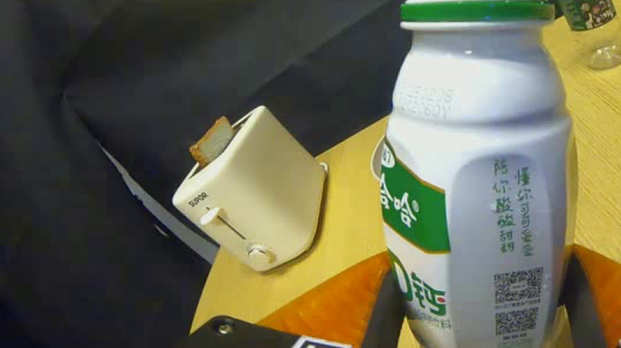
The white juice bottle near (482, 168) has a depth from the camera of eight centimetres.
Looking through the camera, the cream toaster near (252, 204) is about forty-two centimetres away.
From the cream toaster near (252, 204) to the point at (543, 304) it is thirty-five centimetres.
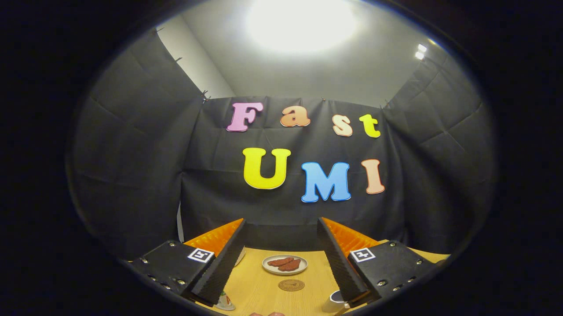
The black cloth back wall near (281, 210) has a depth from the camera of eighty-one centimetres.
Looking through the camera, the point at (314, 64) is about one hundred sixty-two centimetres away.
From the point at (260, 214) to the black cloth back wall near (281, 210) it is thirteen centimetres.
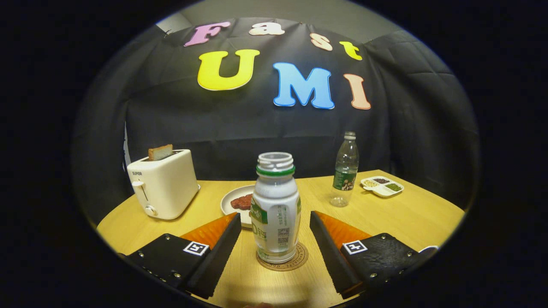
The white uncapped juice bottle near (275, 209) has a depth from the camera of twelve centimetres.
Looking through the camera, the white plate near (227, 206) is about thirty-two centimetres away.
From the white uncapped juice bottle near (275, 209) to the cream toaster near (164, 183) it is twenty-five centimetres.
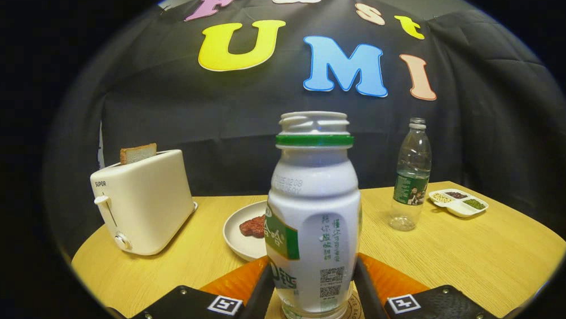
The point at (239, 309) has a depth from the camera of six centimetres.
Looking through the camera, the point at (468, 133) is about sixty centimetres away.
From the point at (468, 133) to the point at (239, 309) it is one hundred fifteen centimetres.
